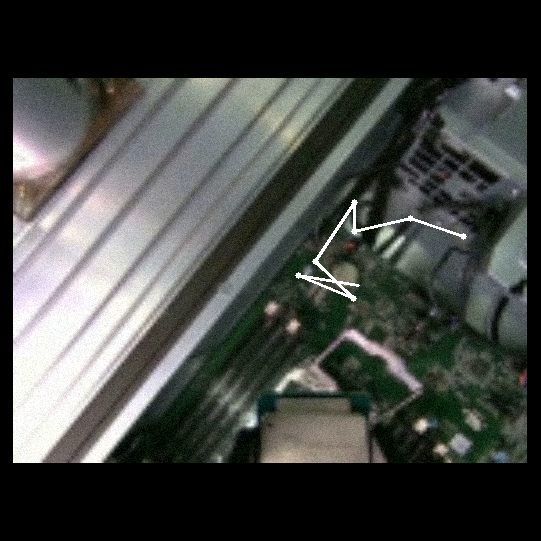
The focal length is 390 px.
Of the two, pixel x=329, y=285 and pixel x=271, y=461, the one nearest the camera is pixel x=271, y=461.
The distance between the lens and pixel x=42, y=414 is 333 mm.
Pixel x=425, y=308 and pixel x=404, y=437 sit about 96 mm from each other.
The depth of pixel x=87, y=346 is 336 mm.
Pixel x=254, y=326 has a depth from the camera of 295 mm.
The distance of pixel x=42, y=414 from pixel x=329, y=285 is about 270 mm.
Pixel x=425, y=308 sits 290 mm from the camera.
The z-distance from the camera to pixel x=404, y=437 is 276 mm.
